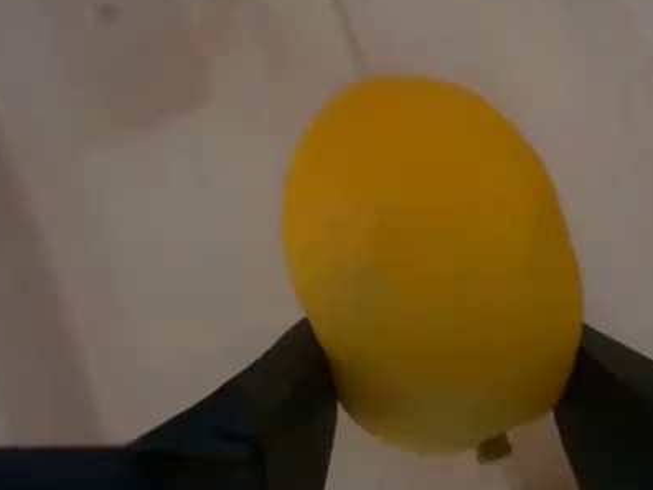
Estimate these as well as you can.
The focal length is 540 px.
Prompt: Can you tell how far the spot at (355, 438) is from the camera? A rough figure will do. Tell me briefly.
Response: Estimated at 16 cm.

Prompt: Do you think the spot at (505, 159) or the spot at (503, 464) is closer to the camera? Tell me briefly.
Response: The spot at (505, 159) sits closer.

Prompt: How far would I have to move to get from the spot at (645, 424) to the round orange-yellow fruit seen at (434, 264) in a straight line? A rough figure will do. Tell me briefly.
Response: My estimate is 4 cm.

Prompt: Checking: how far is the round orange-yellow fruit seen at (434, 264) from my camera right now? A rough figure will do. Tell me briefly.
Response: Somewhere near 8 cm.

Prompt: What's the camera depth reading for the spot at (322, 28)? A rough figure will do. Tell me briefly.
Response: The spot at (322, 28) sits about 18 cm away.

